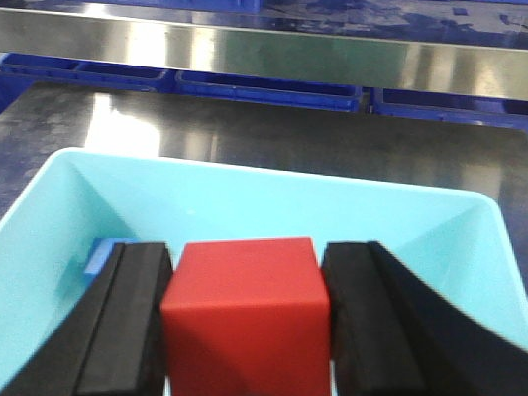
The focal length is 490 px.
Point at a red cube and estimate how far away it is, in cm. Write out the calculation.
Position in the image: (245, 307)
Opposite edges: (164, 319), (329, 317)
Size in the image = √((329 - 164)² + (319 - 317)²) = 165 px
Physical size ≈ 3.2 cm
Depth = focal length × physical size / size in the image = 490 × 3.2 / 165 = 9.5 cm
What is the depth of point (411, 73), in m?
0.54
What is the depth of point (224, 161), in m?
0.53
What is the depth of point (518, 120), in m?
0.97
